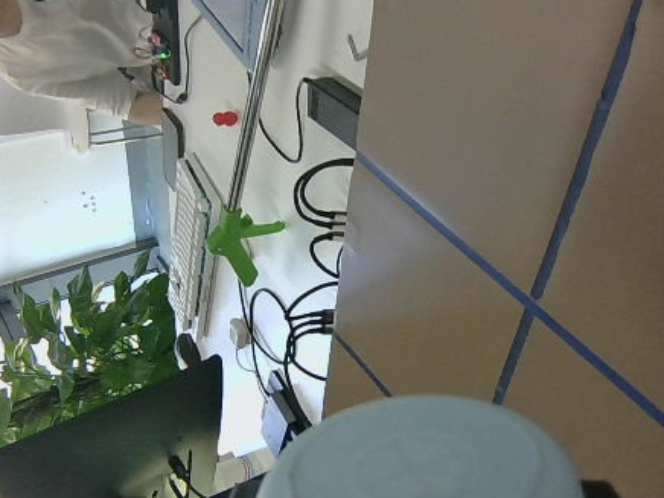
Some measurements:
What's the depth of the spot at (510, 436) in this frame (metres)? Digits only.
0.120
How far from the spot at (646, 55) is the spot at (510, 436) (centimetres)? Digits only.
34.5
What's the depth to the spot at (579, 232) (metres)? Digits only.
0.475
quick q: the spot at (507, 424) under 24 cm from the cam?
Yes
